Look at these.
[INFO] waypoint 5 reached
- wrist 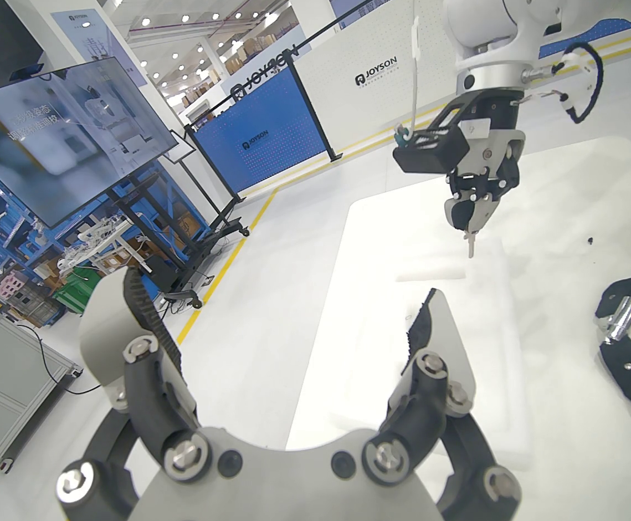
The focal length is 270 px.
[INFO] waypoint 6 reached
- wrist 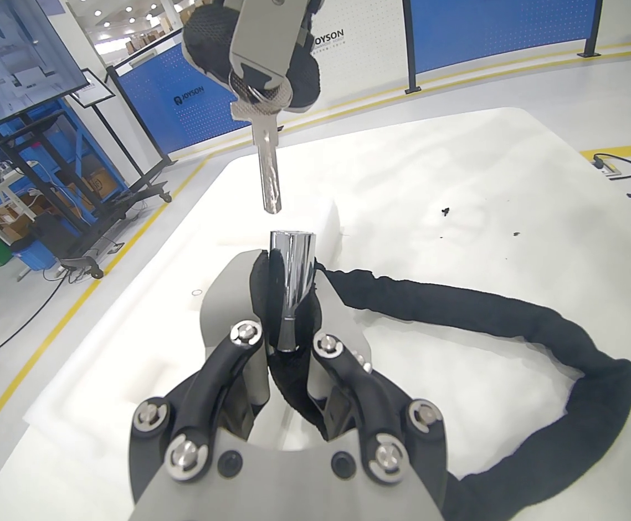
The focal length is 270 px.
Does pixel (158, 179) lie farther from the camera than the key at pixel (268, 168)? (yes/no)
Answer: yes
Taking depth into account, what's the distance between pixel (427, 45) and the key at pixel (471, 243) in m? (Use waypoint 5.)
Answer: around 2.84 meters
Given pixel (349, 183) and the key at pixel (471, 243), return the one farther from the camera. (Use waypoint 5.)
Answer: pixel (349, 183)
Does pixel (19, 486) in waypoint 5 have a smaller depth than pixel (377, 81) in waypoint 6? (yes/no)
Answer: yes
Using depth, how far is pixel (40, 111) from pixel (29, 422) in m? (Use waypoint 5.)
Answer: around 2.63 meters
